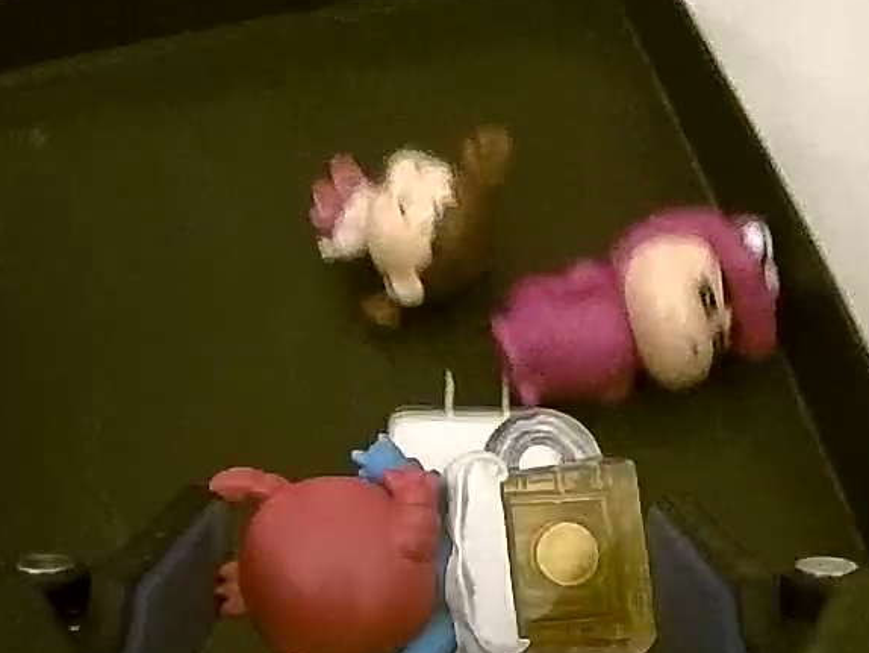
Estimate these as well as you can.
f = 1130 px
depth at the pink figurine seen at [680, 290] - 0.228 m
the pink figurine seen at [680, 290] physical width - 0.032 m
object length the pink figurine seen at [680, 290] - 0.060 m
